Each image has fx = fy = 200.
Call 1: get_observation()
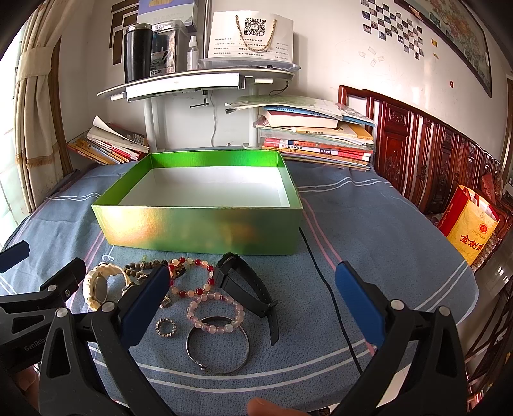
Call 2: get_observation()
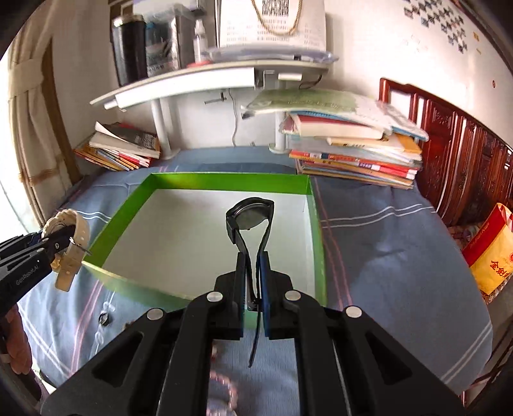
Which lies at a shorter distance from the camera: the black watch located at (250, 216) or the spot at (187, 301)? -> black watch located at (250, 216)
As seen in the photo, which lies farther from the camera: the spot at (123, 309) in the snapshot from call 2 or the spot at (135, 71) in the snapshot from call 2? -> spot at (135, 71) in the snapshot from call 2
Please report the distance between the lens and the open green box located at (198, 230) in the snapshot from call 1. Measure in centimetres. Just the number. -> 22.1
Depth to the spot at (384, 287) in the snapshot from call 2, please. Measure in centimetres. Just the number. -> 20.6
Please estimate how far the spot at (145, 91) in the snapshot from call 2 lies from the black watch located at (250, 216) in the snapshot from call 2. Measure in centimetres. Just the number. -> 27.8
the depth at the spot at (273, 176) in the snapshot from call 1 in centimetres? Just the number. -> 39.8
